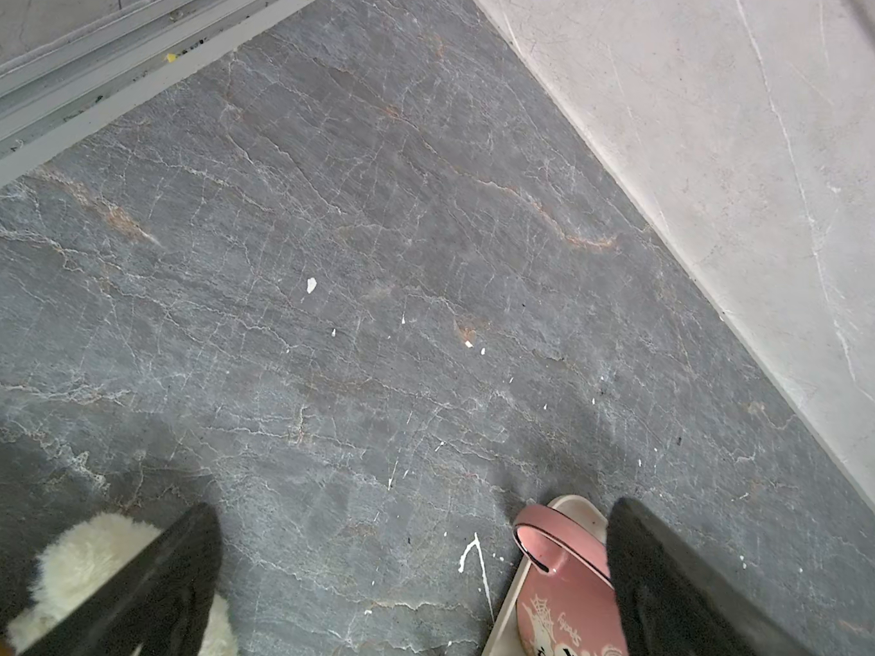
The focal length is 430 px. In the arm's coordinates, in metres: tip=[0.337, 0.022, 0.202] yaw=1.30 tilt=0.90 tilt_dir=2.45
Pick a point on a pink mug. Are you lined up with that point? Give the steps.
Pink mug: at (567, 613)
Going straight down, the gripper lands at: (263, 476)
Gap right in the picture ≈ 0.181 m
Gap up in the picture ≈ -0.077 m
Picture right, in the arm's axes = (cos(yaw), sin(yaw)) = (cos(1.30), sin(1.30)) = (0.267, 0.964)
Picture up, in the arm's axes = (-sin(yaw), cos(yaw)) = (-0.964, 0.267)
Move = gap right · picture right + gap up · picture up = 0.181 · (0.267, 0.964) + (-0.077) · (-0.964, 0.267) = (0.123, 0.154) m
New position = tip + move = (0.337, 0.022) + (0.123, 0.154) = (0.460, 0.176) m
Distance to move = √(0.123² + 0.154²) = 0.197 m
Lined up (within 0.02 m)? 0.197 ≥ 0.02, so no
